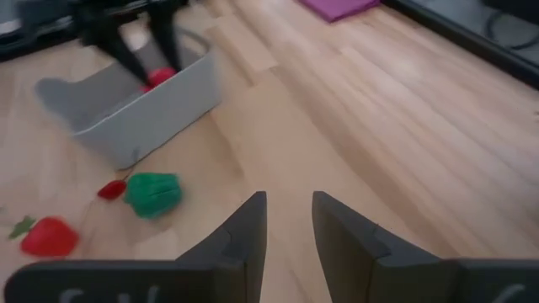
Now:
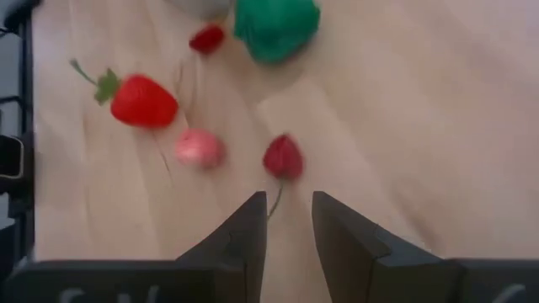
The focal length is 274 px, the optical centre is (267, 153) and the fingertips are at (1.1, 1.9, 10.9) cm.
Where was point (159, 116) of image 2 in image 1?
[61, 247]
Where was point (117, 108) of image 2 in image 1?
[27, 242]
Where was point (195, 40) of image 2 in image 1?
[102, 193]
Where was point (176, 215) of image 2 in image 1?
out of view
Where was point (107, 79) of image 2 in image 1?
[23, 222]
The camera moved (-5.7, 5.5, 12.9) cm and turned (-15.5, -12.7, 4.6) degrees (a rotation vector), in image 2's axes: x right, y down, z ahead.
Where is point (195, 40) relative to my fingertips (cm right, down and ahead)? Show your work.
Same point in image 1: (102, 193)
Lens distortion: small
With the camera's turn undone = (102, 193) rotated by (15.5, 12.7, -4.6) degrees = (178, 127)
Parallax in y = 127 - 40 = 87 px
Pixels from centre = 127 - 153 = -26 px
Depth = (focal length * move down - pixels from centre * move ahead) / parallax = (274 * 5.5 - (-26) * 12.9) / 87 = (1507 - (-335.4)) / 87 = 1842.4 / 87 = 21.2 cm
Right of the camera = (x - centre x) * depth / focal length = (195 - 267) * 21.2 / 274 = -5.6 cm
Down from the camera = (y - centre y) * depth / focal length = (40 - 153) * 21.2 / 274 = -8.7 cm
From the fingertips = (right, down, depth) - fingertips = (-5.6, -8.7, 21.2) - (1.1, 1.9, 10.9) = (-6.7, -10.6, 10.3) cm
Between the fingers? no
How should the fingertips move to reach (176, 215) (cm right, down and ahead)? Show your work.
Same point in image 1: out of view, so can't triangulate
Depth by eye ~ 17.9 cm
Right of the camera = (x - centre x) * depth / focal length = (176 - 267) * 17.9 / 274 = -5.9 cm
Down from the camera = (y - centre y) * depth / focal length = (215 - 153) * 17.9 / 274 = 4.1 cm
From the fingertips = (right, down, depth) - fingertips = (-5.9, 4.1, 17.9) - (1.1, 1.9, 10.9) = (-7.0, 2.2, 7.0) cm
Between the fingers? no
